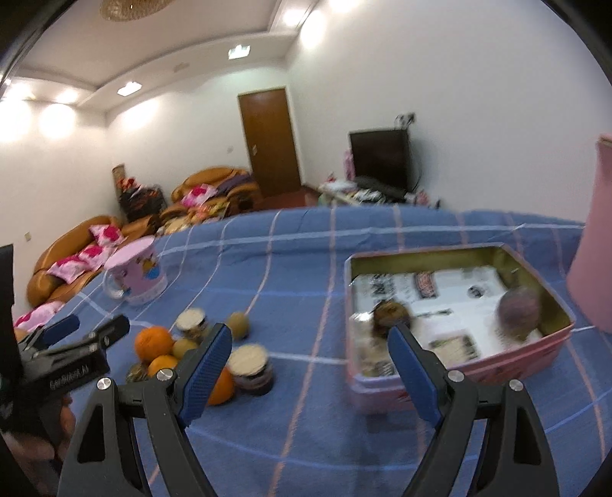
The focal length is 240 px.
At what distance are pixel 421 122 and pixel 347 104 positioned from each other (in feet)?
3.69

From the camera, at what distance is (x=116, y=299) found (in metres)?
0.32

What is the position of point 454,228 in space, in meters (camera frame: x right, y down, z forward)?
(0.192, -0.046, 0.264)

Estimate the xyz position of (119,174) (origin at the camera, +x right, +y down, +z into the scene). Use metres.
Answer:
(-3.576, -1.682, 3.121)

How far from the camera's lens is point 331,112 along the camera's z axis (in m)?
2.41

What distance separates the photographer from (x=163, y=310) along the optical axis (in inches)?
11.07

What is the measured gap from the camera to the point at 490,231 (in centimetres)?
24.5

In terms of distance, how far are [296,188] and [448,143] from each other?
3616mm

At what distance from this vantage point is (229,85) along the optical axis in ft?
10.46

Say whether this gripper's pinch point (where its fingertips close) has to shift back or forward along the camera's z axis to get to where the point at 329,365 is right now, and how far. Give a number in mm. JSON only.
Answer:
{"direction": "forward", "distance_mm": 55}

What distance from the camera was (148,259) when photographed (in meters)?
0.30

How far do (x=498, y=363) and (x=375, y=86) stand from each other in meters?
2.10

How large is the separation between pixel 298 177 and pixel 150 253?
438.7 cm

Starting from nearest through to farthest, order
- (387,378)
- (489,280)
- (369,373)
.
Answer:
(387,378), (369,373), (489,280)

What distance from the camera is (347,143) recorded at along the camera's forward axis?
231.0 centimetres

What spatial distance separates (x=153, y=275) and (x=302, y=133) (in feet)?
13.34

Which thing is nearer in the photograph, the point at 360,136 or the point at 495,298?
the point at 495,298

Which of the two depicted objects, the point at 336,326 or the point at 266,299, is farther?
the point at 266,299

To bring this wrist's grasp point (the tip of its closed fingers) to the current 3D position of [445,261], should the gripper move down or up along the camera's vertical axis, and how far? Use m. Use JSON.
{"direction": "up", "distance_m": 0.038}

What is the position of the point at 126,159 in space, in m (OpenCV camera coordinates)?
(-3.438, -1.955, 3.092)

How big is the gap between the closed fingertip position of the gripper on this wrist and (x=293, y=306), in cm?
13.1

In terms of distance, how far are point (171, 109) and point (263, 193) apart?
2511mm

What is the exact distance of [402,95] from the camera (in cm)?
124.6

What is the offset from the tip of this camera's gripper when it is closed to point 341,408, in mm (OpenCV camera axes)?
(22, 69, 16)

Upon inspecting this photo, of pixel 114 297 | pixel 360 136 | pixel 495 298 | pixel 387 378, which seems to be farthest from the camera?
pixel 360 136

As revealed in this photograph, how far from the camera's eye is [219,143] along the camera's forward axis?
3607 mm

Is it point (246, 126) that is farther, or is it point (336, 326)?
point (246, 126)
